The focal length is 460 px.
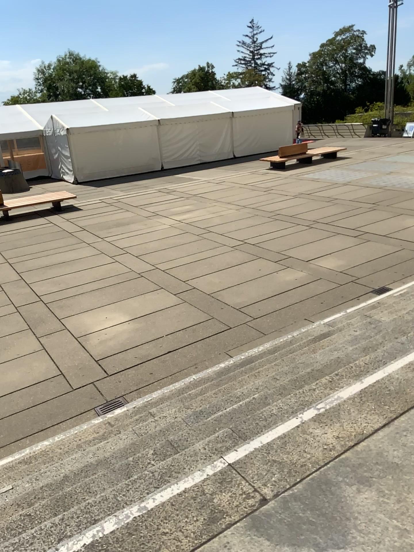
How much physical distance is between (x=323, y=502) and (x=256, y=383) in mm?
1641

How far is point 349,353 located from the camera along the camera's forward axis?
345 cm

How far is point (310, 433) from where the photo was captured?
2.24 metres

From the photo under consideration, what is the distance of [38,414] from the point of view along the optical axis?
4.47 m

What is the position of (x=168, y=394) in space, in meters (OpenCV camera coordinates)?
(-0.35, 1.15, 4.21)

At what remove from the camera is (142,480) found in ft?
7.37

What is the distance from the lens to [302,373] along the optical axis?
3371 millimetres

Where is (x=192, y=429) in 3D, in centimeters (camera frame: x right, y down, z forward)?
(-9, 97, 277)

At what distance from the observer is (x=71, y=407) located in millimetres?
4582

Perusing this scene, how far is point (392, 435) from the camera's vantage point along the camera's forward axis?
2.15 metres

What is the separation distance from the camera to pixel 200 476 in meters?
2.02

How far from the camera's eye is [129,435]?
10.3ft

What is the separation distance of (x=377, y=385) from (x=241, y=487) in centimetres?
105

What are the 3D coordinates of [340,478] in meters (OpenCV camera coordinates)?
(0.57, 0.89, 1.94)

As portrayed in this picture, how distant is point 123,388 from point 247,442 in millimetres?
2864
